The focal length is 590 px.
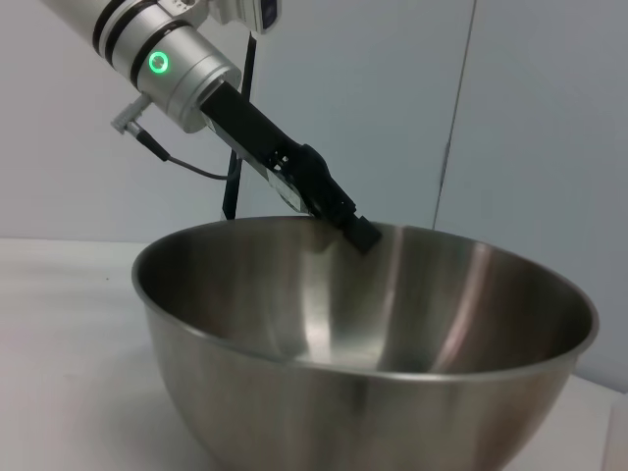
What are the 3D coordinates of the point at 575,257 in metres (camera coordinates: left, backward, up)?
(-0.243, -0.571, -0.020)

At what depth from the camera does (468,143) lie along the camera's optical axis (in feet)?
2.156

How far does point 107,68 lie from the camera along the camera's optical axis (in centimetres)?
79.0

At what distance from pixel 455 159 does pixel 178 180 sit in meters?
0.432

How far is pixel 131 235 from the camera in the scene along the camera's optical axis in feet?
2.840

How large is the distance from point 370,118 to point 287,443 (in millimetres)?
605

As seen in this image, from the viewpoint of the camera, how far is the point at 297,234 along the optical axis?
41.1 centimetres

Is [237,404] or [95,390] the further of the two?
[95,390]

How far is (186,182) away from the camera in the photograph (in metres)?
0.910

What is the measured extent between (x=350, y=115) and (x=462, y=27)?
0.186 m

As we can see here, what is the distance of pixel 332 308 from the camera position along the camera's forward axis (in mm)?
411

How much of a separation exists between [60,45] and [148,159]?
7.30 inches

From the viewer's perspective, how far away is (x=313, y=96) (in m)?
0.845

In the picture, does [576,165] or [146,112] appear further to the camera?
[146,112]

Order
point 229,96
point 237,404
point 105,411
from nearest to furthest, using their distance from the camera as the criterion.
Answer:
point 237,404 < point 105,411 < point 229,96

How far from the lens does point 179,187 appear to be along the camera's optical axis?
0.902m

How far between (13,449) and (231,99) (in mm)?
236

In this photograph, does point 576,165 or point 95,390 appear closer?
point 95,390

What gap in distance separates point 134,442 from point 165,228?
2.064 ft

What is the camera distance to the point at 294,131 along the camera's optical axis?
2.867 ft

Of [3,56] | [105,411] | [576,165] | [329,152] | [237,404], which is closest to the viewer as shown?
[237,404]

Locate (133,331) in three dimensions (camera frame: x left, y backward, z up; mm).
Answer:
(147, -469, -74)

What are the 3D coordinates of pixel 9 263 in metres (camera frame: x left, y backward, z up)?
(0.319, -0.615, -0.027)
